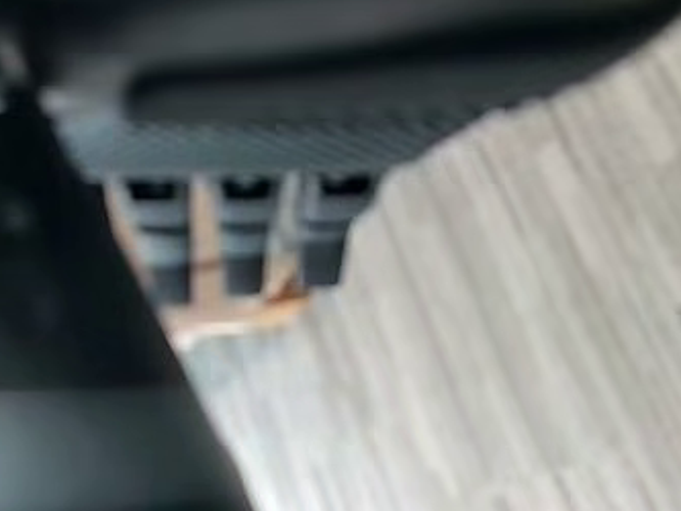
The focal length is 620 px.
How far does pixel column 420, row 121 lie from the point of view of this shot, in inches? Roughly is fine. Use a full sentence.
The estimated depth of pixel column 420, row 121 from the camera is 3in.
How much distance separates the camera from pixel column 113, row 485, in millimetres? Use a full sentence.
From the lens, pixel column 113, row 485 is about 63mm away.
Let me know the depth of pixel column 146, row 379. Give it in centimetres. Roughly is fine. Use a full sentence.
The z-distance from the camera to pixel column 146, row 379 is 7cm.
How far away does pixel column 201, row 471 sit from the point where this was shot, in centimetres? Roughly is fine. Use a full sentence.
The camera sees pixel column 201, row 471 at a depth of 7cm.
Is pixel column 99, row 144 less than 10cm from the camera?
Yep.
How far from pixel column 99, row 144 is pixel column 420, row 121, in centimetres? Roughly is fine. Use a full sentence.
The estimated distance from pixel column 99, row 144 to pixel column 420, row 121 is 4cm.
